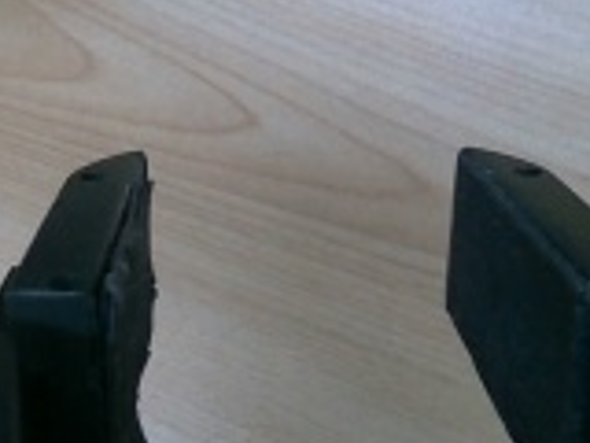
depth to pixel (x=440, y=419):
6.6 inches
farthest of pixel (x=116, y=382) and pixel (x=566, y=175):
Pixel (x=566, y=175)
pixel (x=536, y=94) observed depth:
6.9 inches
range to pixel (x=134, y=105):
7.1 inches
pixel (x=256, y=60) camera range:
7.1 inches
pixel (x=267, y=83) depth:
7.0 inches
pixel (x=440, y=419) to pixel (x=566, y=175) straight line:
2.2 inches
